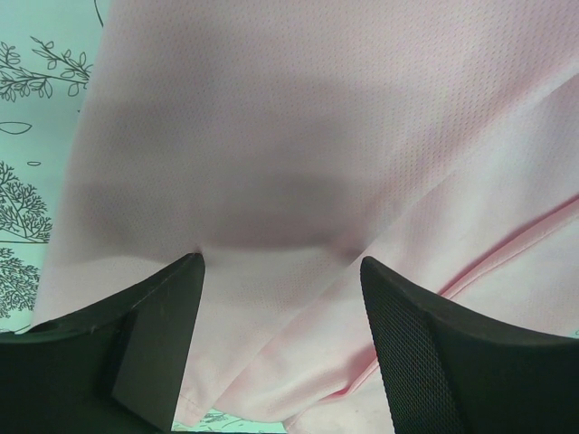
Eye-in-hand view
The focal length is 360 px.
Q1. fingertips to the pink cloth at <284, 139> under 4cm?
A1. No

